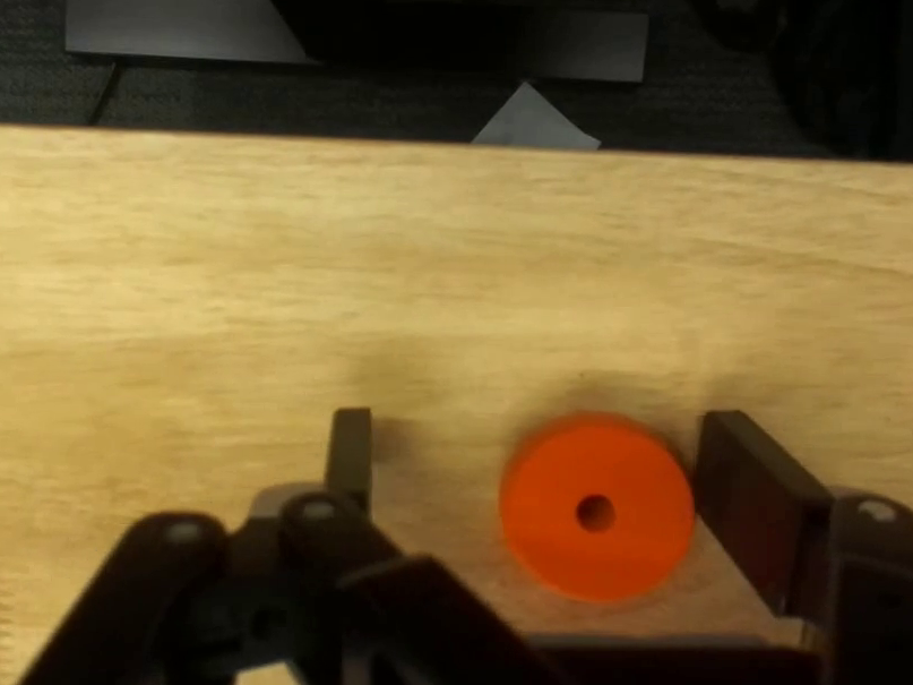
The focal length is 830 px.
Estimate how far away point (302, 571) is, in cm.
11.1
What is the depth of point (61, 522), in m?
0.18
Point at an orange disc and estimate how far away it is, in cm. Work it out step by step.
Location: (596, 501)
Edges: (516, 452), (677, 563)
Apparent span = √((677 − 516)² + (563 − 452)²) = 196 px
Actual span ≈ 3.7 cm
Distance from the camera = focal length × actual span ÷ apparent span = 830 × 3.7 ÷ 196 = 15.7 cm
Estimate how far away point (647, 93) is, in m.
0.88
